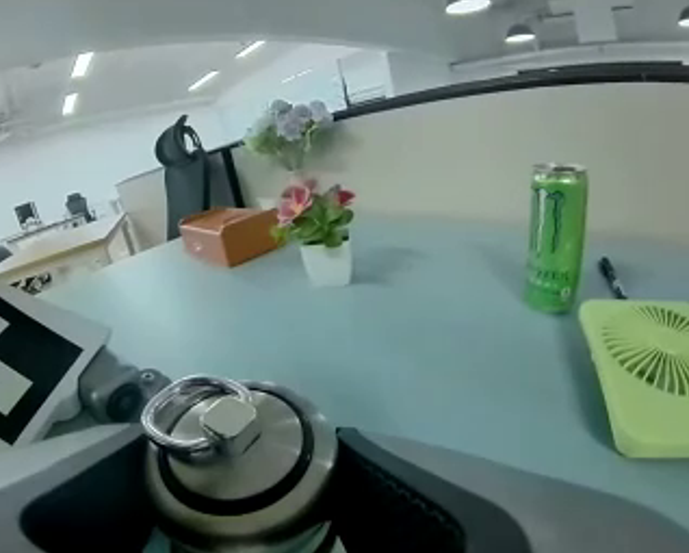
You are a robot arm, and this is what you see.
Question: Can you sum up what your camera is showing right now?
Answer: I see a metal-topped object with a ring between my gripper's fingers, over a pale blue desk in an office with potted flowers, a green can, a pen and a light green vented device.

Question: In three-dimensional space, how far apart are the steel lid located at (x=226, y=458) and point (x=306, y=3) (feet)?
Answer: ~13.3 ft

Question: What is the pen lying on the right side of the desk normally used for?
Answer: It is normally used for writing or marking things.

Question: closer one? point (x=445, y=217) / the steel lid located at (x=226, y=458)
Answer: the steel lid located at (x=226, y=458)

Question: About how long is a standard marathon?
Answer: A standard marathon is about 42.2 kilometres, or 26.2 miles, long.

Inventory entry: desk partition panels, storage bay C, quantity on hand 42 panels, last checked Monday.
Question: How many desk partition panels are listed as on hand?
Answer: There are 42 panels listed as on hand.

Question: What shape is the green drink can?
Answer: A tall cylinder

